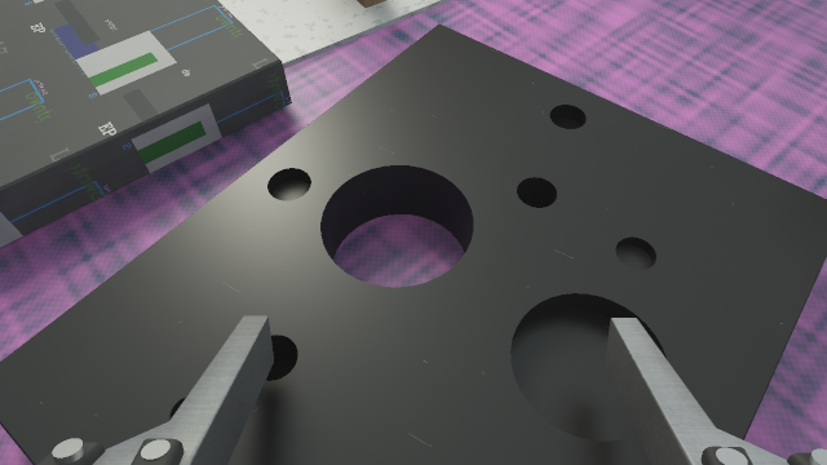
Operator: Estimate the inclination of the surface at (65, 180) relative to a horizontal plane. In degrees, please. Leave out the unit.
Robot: 90
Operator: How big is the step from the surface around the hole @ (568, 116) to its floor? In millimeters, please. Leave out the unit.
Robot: 6
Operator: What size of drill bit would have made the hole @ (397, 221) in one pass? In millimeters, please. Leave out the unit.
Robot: 48
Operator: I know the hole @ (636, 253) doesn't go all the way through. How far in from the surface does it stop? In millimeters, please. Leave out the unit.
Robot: 4
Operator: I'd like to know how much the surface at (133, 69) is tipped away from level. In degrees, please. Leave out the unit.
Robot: 0
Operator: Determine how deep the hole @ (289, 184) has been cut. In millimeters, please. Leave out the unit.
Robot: 6
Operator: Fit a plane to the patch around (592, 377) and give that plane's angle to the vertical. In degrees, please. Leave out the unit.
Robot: 90
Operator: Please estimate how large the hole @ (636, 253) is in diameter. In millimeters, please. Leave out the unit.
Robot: 12
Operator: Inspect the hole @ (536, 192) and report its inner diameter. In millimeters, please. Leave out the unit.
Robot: 13
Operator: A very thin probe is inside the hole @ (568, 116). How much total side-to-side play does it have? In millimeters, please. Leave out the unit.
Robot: 13
